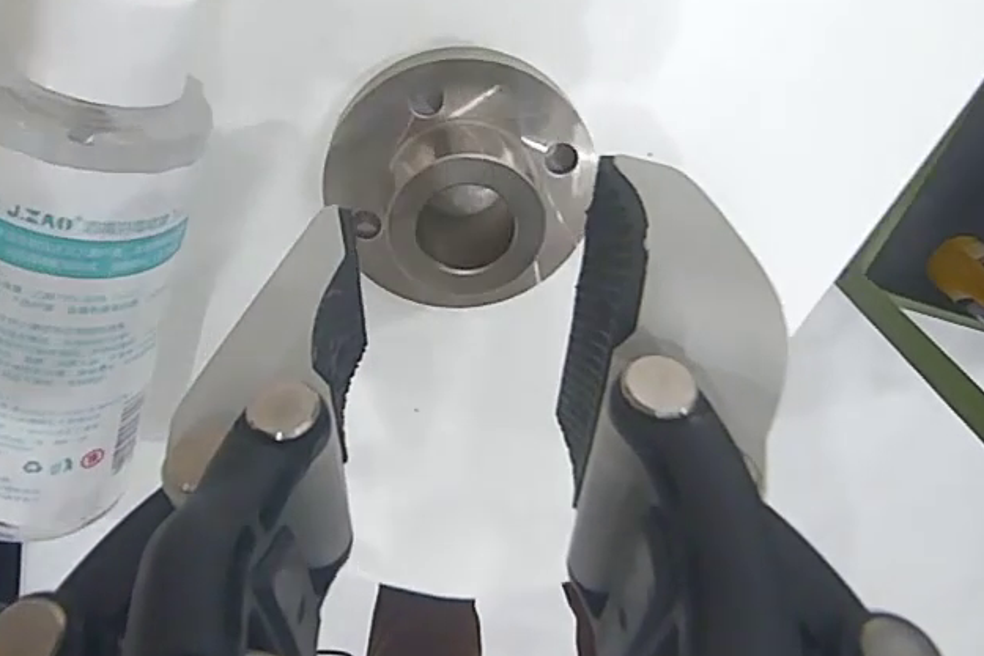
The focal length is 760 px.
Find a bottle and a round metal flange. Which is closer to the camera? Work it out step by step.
Bottle: at (77, 153), depth ≈ 12.0 cm
Round metal flange: at (463, 165), depth ≈ 14.1 cm
Comparison: 12.0 < 14.1
Answer: bottle
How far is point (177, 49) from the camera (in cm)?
12.9
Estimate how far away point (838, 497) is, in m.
1.147
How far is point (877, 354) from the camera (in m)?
1.043
